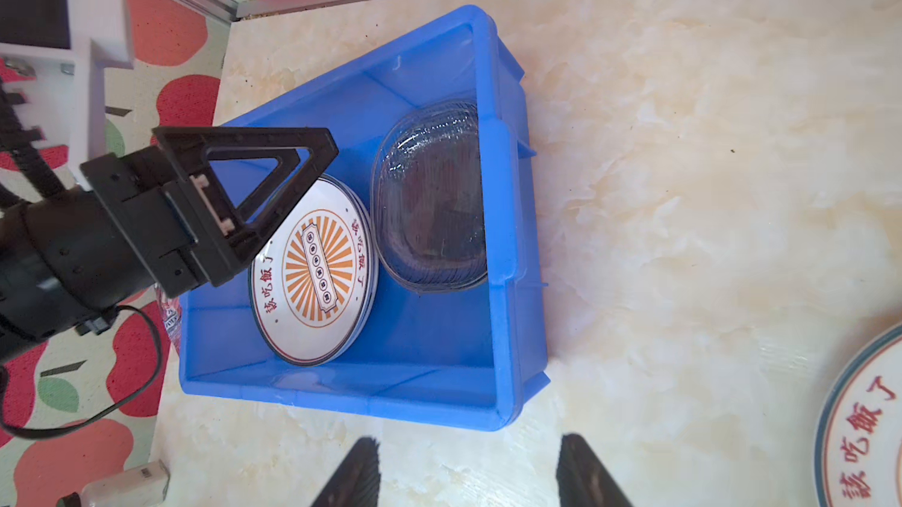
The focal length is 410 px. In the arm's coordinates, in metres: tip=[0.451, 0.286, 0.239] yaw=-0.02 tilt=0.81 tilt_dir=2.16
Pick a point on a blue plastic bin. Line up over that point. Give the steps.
Blue plastic bin: at (446, 357)
Going straight down, the gripper lands at: (628, 353)
Error right in the picture ≈ -0.150 m
Error up in the picture ≈ -0.010 m
Picture right, in the arm's axes = (cos(yaw), sin(yaw)) = (cos(-0.02), sin(-0.02)) = (1.000, -0.020)
Picture up, in the arm's axes = (-sin(yaw), cos(yaw)) = (0.020, 1.000)
Move = error right × picture right + error up × picture up = -0.150 × (1.000, -0.020) + (-0.010) × (0.020, 1.000) = (-0.150, -0.007) m
Target = tip + move = (0.451, 0.286) + (-0.150, -0.007) = (0.301, 0.279) m
Distance to move = √((-0.150)² + (-0.007)²) = 0.150 m
Lined up to begin with (within 0.02 m)? 0.150 ≥ 0.02, so no
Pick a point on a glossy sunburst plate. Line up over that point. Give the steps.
Glossy sunburst plate: at (313, 272)
Going straight down, the gripper lands at: (628, 353)
Error right in the picture ≈ -0.295 m
Error up in the picture ≈ 0.064 m
Picture right, in the arm's axes = (cos(yaw), sin(yaw)) = (cos(-0.02), sin(-0.02)) = (1.000, -0.020)
Picture up, in the arm's axes = (-sin(yaw), cos(yaw)) = (0.020, 1.000)
Move = error right × picture right + error up × picture up = -0.295 × (1.000, -0.020) + 0.064 × (0.020, 1.000) = (-0.294, 0.070) m
Target = tip + move = (0.451, 0.286) + (-0.294, 0.070) = (0.157, 0.356) m
Distance to move = √((-0.294)² + 0.070²) = 0.302 m
Lined up to begin with (within 0.02 m)? 0.302 ≥ 0.02, so no
